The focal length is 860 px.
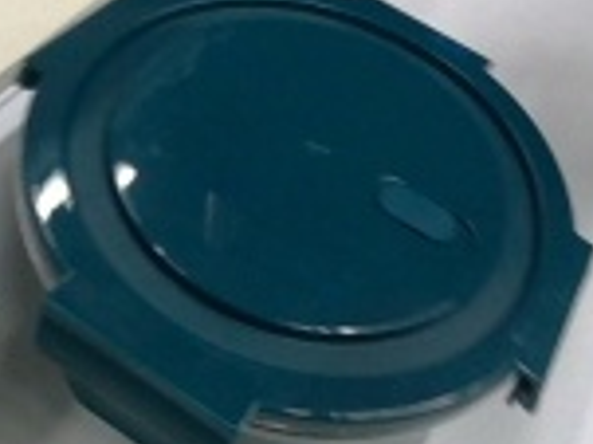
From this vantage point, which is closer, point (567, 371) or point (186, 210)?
point (186, 210)

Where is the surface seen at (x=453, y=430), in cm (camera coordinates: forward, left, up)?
(26.5, -4.8, -6.2)

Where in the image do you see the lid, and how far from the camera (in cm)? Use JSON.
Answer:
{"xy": [300, 194], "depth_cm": 21.4}

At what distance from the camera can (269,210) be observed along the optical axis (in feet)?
0.686

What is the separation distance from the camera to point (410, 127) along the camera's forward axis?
0.782 ft

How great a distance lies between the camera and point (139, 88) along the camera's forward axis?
0.224 m

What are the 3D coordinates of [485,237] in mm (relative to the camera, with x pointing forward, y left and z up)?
(221, -49, -4)

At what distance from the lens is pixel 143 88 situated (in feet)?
0.736

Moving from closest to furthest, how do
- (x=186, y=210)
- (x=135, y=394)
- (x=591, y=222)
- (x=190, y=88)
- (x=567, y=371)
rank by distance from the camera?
(x=135, y=394)
(x=186, y=210)
(x=190, y=88)
(x=567, y=371)
(x=591, y=222)

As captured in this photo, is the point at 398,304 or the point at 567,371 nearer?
the point at 398,304

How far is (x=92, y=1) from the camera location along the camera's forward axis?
0.321 metres

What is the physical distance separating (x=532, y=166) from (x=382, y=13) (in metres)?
0.069

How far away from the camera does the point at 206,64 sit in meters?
0.236

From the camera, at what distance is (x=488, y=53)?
0.384 metres

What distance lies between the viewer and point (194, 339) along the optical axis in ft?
0.601

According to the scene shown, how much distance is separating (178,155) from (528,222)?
9.6cm

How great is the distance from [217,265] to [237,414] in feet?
0.116

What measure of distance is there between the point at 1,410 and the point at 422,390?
11.6cm
